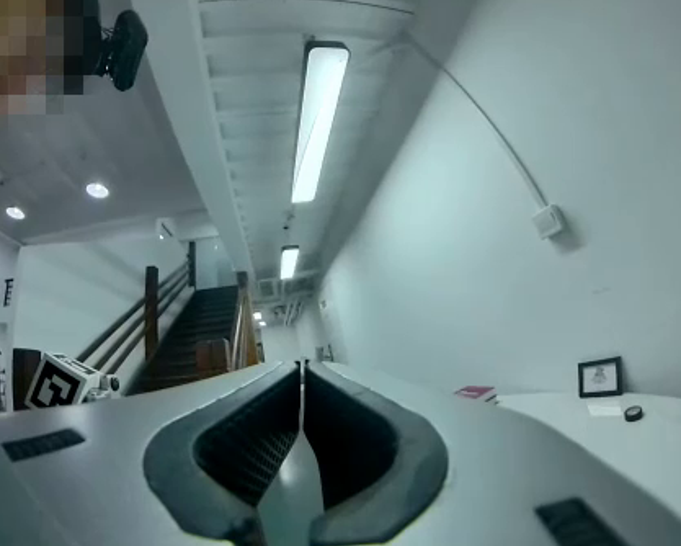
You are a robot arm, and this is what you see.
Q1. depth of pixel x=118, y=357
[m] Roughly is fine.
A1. 1.91 metres.

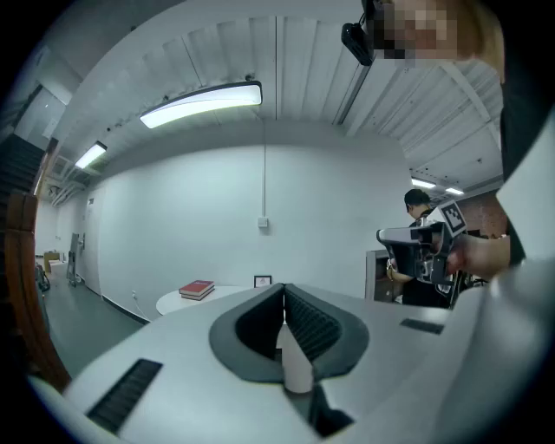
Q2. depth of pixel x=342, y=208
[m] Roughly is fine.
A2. 1.22 metres.

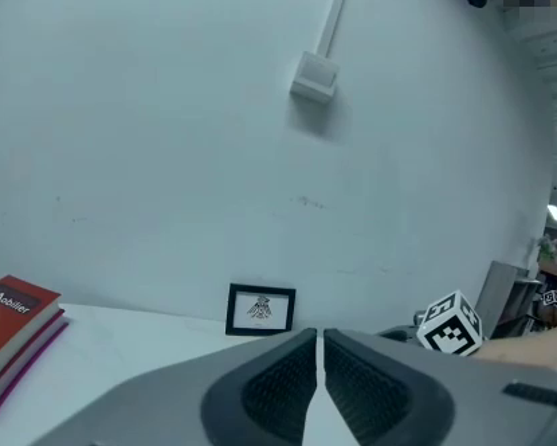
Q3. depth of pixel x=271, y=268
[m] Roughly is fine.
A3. 0.46 metres.

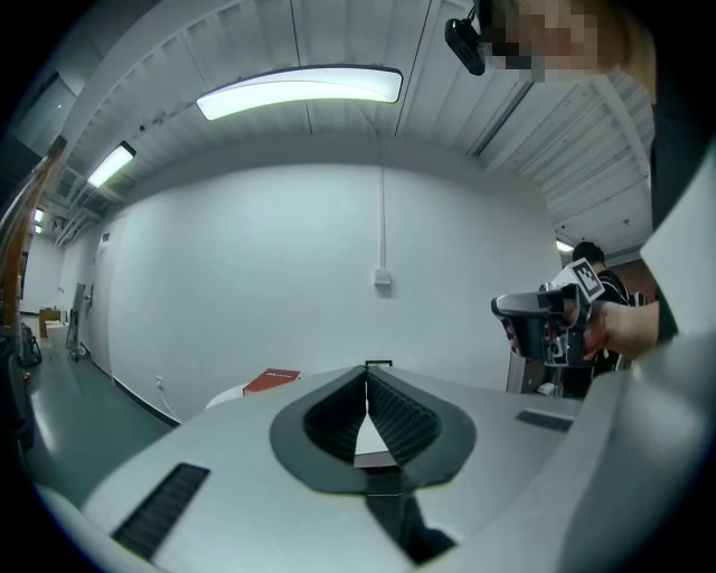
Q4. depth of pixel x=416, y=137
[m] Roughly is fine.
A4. 1.17 metres.

